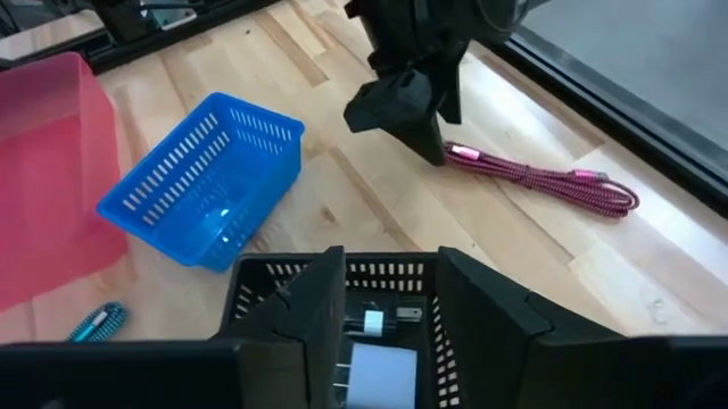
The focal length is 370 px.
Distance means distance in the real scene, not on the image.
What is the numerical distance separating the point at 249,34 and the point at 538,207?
1.423 ft

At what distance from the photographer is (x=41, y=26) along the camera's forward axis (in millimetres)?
571

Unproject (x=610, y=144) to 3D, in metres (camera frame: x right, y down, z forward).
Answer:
(0.241, -0.055, 0.357)

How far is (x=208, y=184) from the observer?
1.217 feet

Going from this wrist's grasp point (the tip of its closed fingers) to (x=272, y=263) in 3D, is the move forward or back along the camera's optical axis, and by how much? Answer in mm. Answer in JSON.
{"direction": "forward", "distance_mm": 158}

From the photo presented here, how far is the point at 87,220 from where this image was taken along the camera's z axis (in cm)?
29.0

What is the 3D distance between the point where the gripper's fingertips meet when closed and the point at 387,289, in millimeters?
172

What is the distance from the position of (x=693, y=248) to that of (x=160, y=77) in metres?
0.592

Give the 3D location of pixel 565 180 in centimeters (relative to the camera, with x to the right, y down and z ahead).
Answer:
(18.2, -1.9, 33.1)

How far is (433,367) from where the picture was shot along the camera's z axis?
257mm

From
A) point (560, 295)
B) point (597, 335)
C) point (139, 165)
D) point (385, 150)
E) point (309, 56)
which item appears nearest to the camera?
point (597, 335)

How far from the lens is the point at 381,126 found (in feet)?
0.820

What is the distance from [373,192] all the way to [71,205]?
0.311m

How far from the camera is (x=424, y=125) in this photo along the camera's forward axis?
0.287 metres

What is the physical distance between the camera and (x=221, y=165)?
38.3 cm

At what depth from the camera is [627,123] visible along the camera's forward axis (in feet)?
1.144

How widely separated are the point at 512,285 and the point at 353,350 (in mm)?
215

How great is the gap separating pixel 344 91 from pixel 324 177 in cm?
12.5

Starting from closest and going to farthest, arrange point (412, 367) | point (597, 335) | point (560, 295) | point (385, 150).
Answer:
point (597, 335) → point (412, 367) → point (560, 295) → point (385, 150)

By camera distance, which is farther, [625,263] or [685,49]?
[685,49]

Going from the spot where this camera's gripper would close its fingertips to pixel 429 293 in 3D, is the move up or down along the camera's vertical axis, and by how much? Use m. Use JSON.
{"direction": "down", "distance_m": 0.052}

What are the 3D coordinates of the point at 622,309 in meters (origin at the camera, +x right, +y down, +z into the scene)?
(0.195, 0.081, 0.275)

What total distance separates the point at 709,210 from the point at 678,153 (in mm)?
54

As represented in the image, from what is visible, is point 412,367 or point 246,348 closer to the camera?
point 246,348

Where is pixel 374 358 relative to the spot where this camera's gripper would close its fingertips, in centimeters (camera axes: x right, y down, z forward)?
(-0.2, 8.6, 13.7)

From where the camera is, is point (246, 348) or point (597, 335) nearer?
point (246, 348)

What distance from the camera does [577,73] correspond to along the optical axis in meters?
0.397
